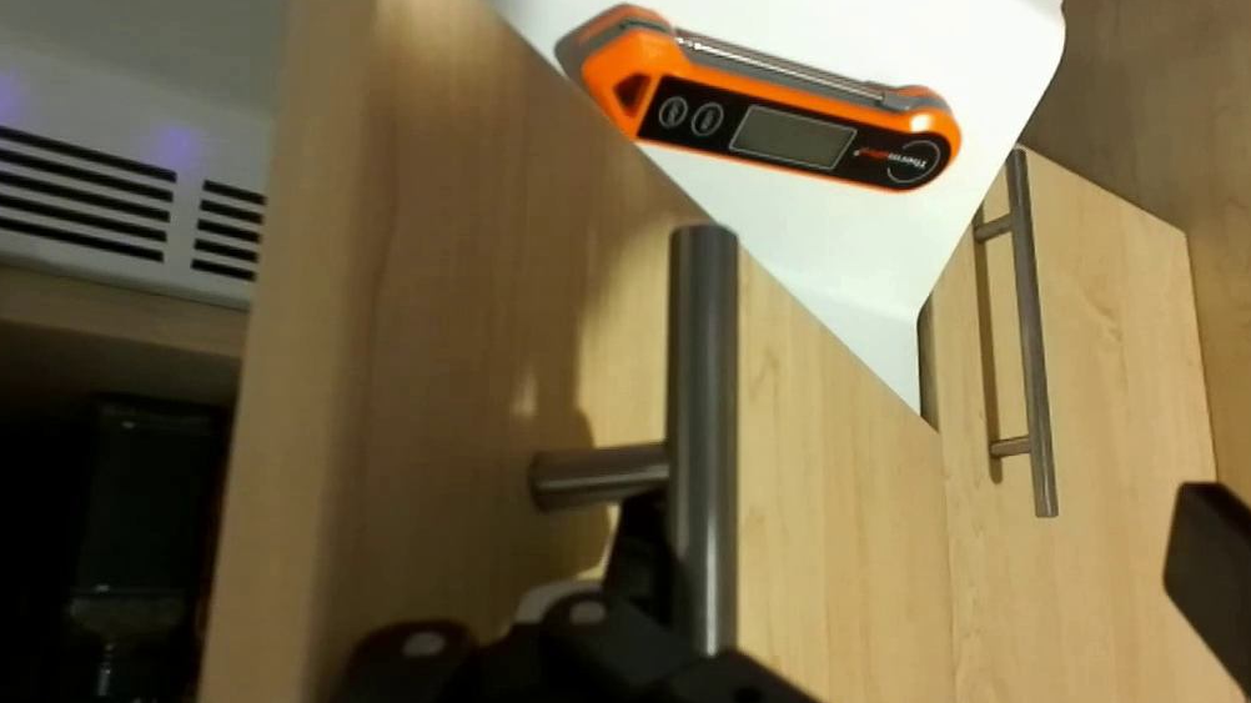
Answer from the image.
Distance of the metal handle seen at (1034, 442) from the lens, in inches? ~18.9 in
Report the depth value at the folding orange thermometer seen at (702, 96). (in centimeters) ~31.2 cm
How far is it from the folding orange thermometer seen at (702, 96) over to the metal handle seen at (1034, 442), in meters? ~0.263 m
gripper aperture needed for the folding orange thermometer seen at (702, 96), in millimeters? ~38 mm
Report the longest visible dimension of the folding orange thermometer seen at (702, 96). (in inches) ~6.2 in
